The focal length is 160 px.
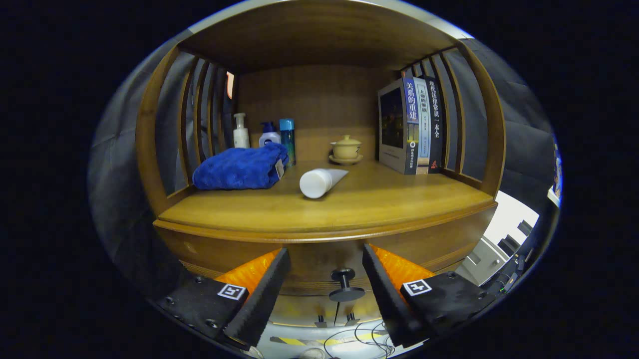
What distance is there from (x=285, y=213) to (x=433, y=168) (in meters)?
0.351

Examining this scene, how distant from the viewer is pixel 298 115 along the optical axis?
1.554 ft

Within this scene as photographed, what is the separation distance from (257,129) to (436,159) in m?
0.535

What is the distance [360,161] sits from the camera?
1.696 ft

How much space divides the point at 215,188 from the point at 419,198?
1.154 feet

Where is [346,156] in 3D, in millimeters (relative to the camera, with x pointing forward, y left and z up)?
(437, -63, 93)

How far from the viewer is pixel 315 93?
446 mm

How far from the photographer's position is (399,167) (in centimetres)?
35.4

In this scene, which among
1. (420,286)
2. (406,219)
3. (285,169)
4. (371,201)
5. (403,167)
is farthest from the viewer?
(285,169)

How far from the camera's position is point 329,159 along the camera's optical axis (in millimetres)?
533

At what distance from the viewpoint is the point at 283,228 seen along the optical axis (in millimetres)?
153

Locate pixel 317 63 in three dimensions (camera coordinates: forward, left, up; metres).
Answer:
(0.396, 0.021, 0.469)

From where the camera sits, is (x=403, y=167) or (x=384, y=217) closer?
(x=384, y=217)

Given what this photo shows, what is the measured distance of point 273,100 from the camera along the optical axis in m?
0.446

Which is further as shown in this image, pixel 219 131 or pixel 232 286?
pixel 219 131

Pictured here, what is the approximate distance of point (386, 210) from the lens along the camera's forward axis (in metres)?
0.178

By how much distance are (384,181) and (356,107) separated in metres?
0.332

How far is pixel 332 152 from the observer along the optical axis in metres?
0.529

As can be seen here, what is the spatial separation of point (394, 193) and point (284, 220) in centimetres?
16.2

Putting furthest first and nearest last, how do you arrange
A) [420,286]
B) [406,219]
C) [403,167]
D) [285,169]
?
[285,169] > [403,167] > [406,219] > [420,286]

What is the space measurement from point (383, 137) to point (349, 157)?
127 mm

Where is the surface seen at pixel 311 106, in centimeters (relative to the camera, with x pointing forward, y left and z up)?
(46.4, 3.8, 28.9)

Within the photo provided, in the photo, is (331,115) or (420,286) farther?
(331,115)
